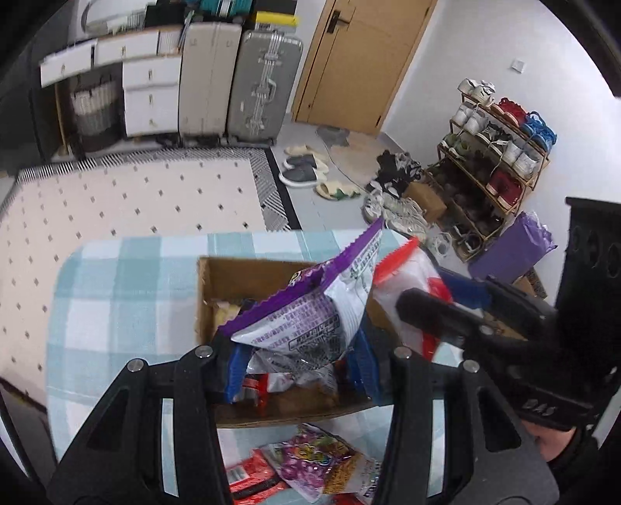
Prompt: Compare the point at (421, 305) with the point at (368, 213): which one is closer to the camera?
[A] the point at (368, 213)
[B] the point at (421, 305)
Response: B

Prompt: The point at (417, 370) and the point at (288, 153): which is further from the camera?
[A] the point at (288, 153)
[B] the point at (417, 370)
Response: A

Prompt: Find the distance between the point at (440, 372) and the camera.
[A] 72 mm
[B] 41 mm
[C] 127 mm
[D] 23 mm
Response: A

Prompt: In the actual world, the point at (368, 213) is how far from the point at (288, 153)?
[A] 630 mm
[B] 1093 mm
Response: A

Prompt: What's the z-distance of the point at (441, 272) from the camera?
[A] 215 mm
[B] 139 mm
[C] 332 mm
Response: B

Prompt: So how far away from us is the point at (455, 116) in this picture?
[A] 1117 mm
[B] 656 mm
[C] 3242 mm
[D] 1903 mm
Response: A

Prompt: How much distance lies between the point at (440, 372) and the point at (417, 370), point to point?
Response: 13 mm

